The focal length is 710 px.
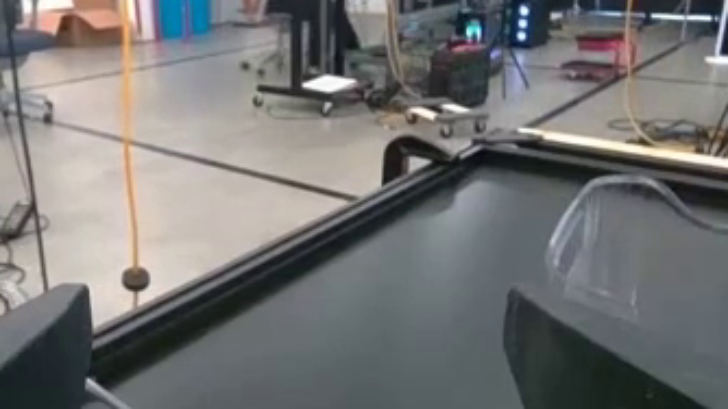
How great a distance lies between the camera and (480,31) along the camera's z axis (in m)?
3.740

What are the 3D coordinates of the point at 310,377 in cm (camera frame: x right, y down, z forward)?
(-3.2, 9.8, 40.1)

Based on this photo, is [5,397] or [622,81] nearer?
[5,397]

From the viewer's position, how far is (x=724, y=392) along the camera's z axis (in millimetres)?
75

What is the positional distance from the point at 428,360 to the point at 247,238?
1.813 m

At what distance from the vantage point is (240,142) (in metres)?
3.077

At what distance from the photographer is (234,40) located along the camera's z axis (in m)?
4.692

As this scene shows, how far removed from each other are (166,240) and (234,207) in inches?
12.87

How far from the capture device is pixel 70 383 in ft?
0.291

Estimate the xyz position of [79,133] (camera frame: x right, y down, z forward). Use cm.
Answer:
(-137.2, -34.2, 322.9)

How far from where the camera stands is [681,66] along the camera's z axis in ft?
13.272

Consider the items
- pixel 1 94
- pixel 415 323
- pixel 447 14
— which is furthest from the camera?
pixel 447 14

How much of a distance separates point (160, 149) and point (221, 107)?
2.228ft

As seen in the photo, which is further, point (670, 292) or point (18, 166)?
point (18, 166)

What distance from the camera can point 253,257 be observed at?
514 millimetres

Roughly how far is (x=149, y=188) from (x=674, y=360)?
2.640m

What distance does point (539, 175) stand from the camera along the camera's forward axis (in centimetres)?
73.5

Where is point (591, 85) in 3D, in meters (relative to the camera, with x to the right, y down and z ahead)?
(1.123, -0.603, 3.787)

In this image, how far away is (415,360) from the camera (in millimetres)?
422

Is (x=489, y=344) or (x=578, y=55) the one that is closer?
(x=489, y=344)

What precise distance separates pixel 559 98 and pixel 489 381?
341.5 centimetres

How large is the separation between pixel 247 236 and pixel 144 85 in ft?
7.204

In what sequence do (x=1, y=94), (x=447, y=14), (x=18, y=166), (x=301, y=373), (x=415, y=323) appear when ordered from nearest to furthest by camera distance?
(x=301, y=373)
(x=415, y=323)
(x=18, y=166)
(x=1, y=94)
(x=447, y=14)
